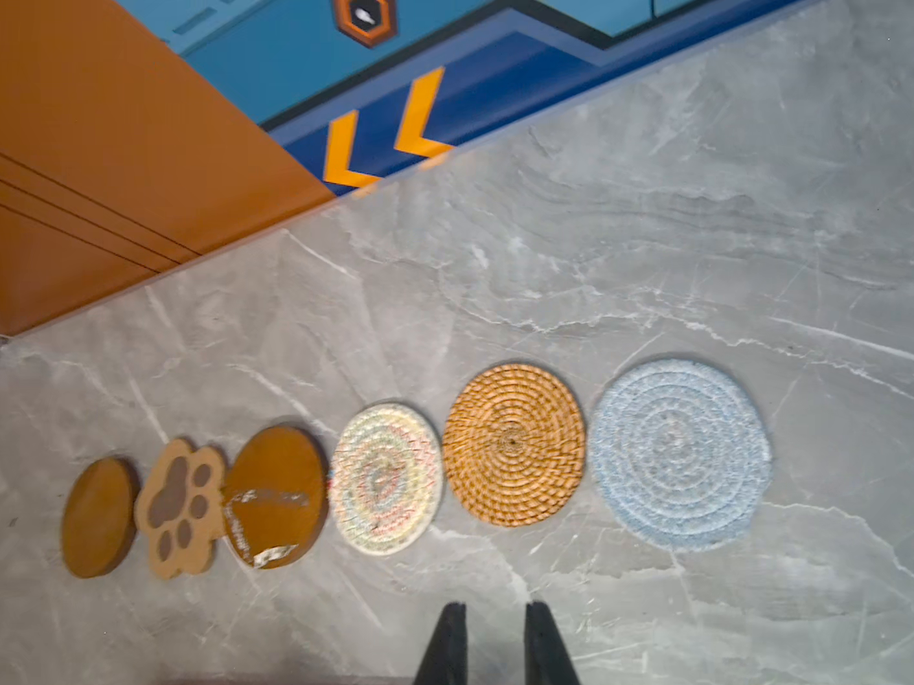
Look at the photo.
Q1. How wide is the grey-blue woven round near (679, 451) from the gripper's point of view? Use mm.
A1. I'd say 101mm.

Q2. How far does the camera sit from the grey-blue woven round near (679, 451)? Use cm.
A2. Depth: 26.5cm.

